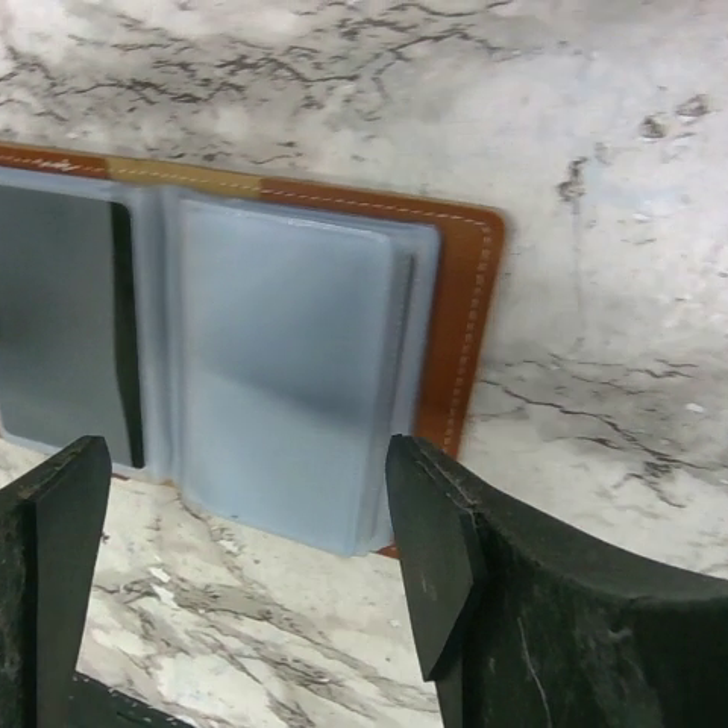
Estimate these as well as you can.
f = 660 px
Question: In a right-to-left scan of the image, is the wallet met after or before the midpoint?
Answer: After.

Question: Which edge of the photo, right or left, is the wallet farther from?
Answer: Right.

